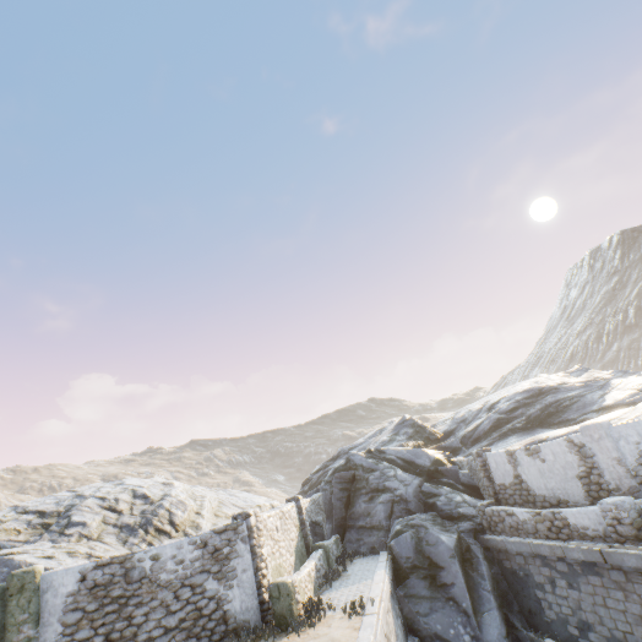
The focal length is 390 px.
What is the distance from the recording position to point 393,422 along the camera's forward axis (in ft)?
102

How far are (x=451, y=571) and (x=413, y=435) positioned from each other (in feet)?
42.1

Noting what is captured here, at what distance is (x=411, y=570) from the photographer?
16.2 m

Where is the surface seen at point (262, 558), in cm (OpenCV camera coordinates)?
(-186, 741, 1203)

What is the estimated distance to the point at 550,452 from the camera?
14.5 metres

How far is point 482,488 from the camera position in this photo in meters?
19.1

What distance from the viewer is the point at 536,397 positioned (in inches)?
1116

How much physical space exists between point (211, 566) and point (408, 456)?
13.0 m

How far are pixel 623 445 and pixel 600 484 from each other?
1.41m

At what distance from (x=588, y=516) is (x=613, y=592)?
192 centimetres

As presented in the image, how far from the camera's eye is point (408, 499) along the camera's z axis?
1859cm

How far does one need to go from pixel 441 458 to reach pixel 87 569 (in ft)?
56.4

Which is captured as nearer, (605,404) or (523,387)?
(605,404)

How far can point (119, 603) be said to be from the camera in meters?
10.1

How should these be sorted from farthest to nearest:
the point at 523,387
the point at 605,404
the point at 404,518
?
the point at 523,387 > the point at 605,404 > the point at 404,518

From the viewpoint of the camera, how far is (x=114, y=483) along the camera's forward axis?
2308 centimetres

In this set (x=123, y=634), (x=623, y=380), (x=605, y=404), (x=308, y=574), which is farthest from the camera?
(x=623, y=380)

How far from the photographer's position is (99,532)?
16371mm

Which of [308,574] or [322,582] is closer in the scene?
[308,574]

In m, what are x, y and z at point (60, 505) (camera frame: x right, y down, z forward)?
(-13.30, 9.46, 19.01)

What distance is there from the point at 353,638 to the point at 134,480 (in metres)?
19.6

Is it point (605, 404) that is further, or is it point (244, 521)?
point (605, 404)

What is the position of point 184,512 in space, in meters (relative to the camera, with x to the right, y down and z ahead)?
(-6.79, 9.51, 18.81)
